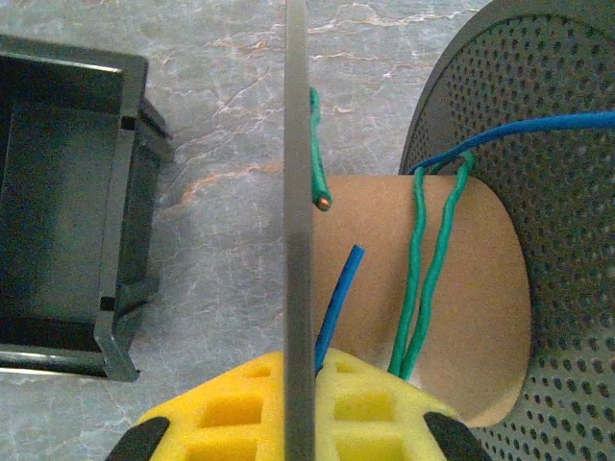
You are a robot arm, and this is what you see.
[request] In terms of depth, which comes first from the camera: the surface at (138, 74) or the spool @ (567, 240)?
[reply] The spool @ (567, 240)
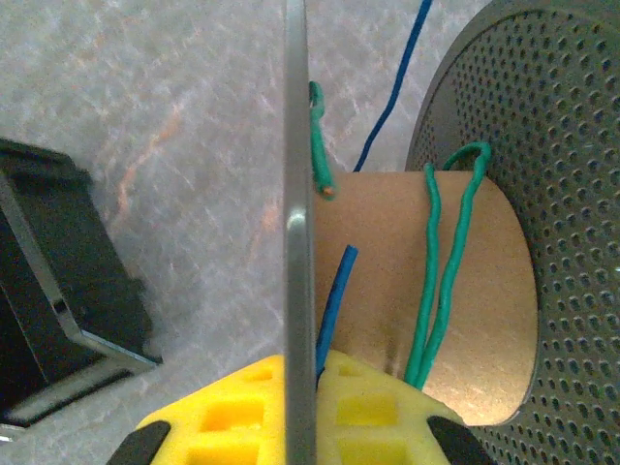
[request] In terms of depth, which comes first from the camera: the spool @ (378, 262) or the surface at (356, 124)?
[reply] The spool @ (378, 262)
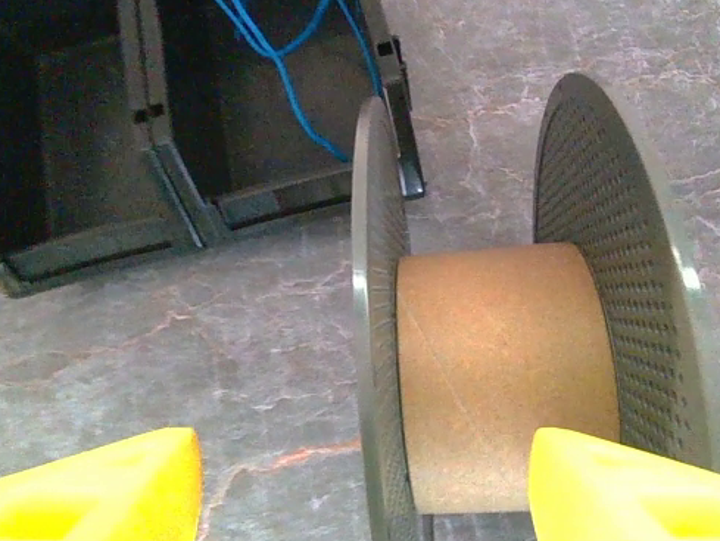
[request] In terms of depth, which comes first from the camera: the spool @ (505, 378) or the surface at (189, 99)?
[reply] The spool @ (505, 378)
